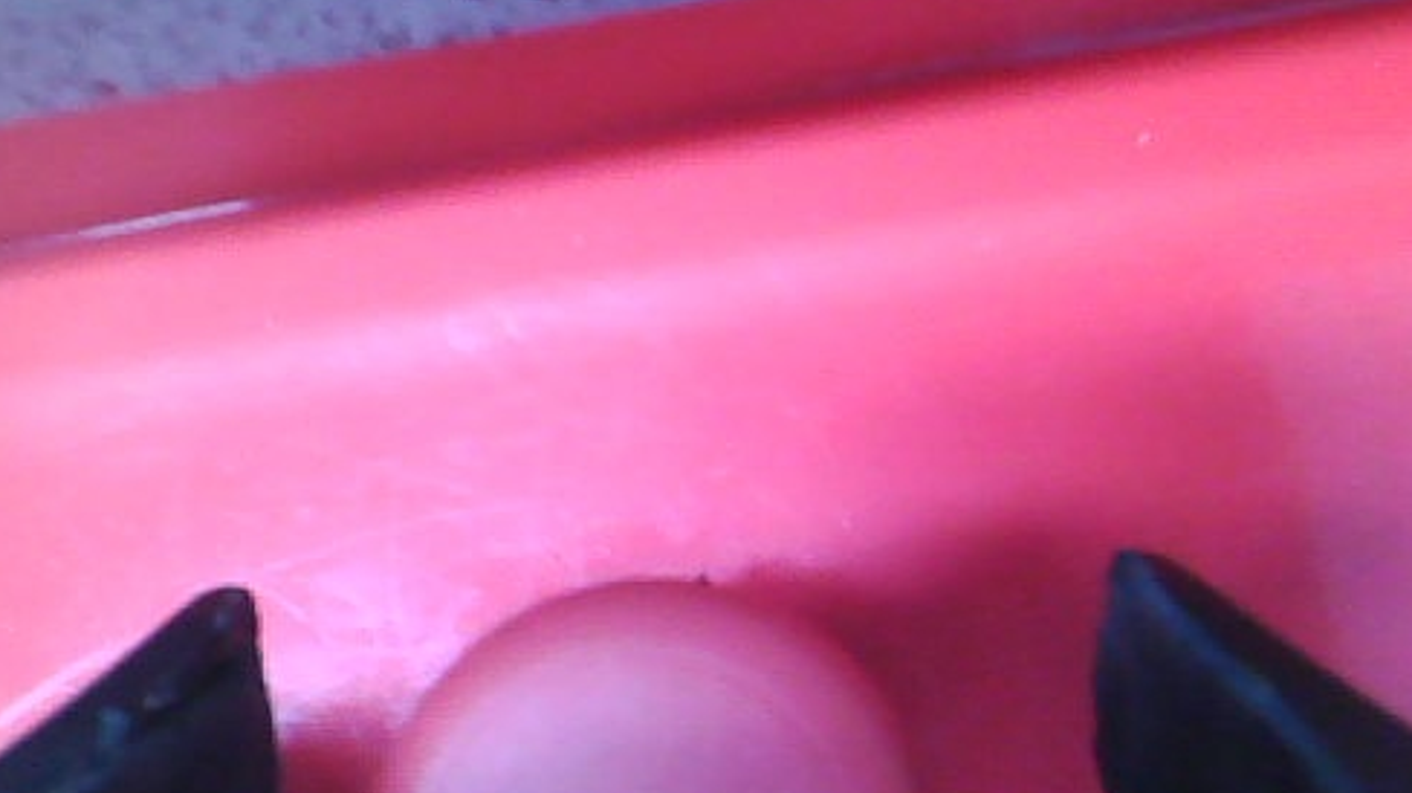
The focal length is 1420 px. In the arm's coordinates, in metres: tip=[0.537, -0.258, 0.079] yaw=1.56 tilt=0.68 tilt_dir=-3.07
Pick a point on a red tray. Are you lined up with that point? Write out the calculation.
Red tray: at (426, 342)
Going straight down, the gripper lands at: (707, 685)
Error right in the image ≈ -0.036 m
Error up in the image ≈ 0.044 m
Image right, in the arm's axes = (cos(yaw), sin(yaw)) = (cos(1.56), sin(1.56)) = (0.011, 1.000)
Image up, in the arm's axes = (-sin(yaw), cos(yaw)) = (-1.000, 0.011)
Move = error right × image right + error up × image up = -0.036 × (0.011, 1.000) + 0.044 × (-1.000, 0.011) = (-0.044, -0.036) m
New position = tip + move = (0.537, -0.258) + (-0.044, -0.036) = (0.493, -0.294) m
Distance to move = √((-0.044)² + (-0.036)²) = 0.057 m
Lined up (within 0.02 m)? 0.057 ≥ 0.02, so no
